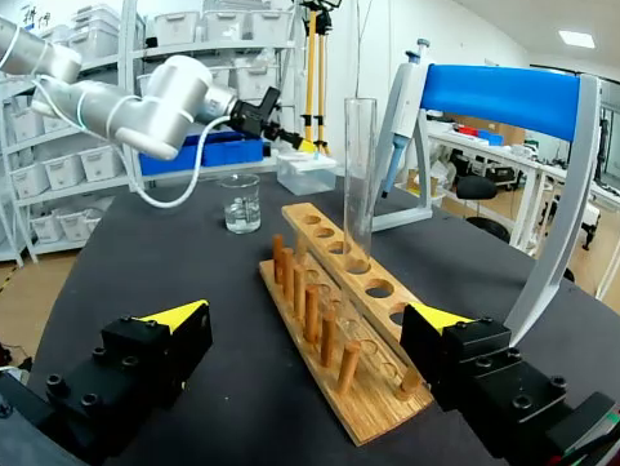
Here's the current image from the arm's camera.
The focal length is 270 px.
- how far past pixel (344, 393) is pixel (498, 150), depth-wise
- 1256 mm
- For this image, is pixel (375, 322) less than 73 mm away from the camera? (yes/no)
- no
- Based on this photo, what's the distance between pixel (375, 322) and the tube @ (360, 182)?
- 91 mm
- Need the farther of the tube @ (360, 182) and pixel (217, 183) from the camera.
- pixel (217, 183)
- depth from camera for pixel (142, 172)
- 1522 mm
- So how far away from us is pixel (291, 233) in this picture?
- 437 mm
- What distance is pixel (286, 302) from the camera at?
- 271 mm
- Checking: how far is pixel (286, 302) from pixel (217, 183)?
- 486 mm
